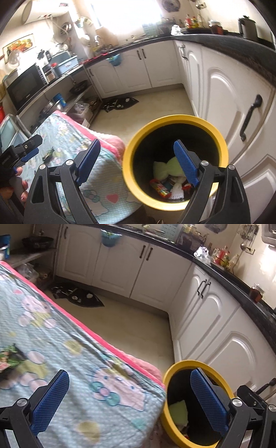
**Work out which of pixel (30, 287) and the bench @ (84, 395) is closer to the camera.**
The bench @ (84, 395) is closest.

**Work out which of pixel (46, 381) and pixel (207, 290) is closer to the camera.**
Pixel (46, 381) is closest.

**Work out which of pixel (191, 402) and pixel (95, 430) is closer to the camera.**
Pixel (95, 430) is closest.

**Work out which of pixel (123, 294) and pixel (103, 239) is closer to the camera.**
Pixel (103, 239) is closest.

